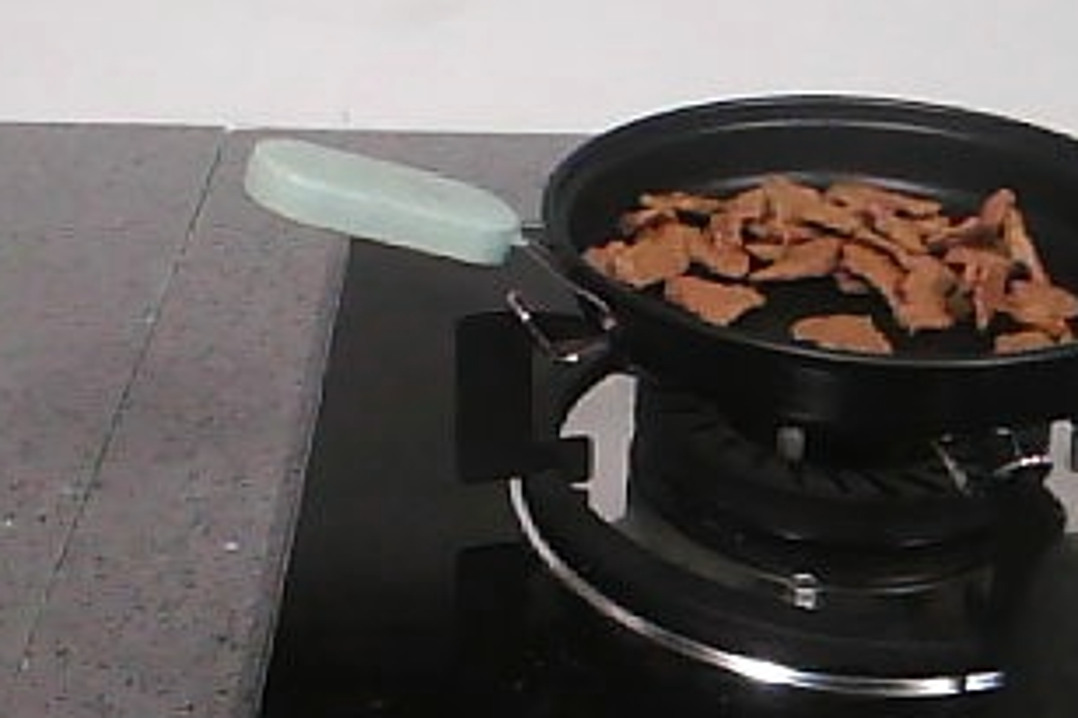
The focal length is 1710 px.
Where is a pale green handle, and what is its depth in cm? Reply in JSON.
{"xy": [379, 201], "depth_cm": 38.1}
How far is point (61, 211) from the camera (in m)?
0.641
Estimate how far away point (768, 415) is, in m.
0.393
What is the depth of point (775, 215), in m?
0.463
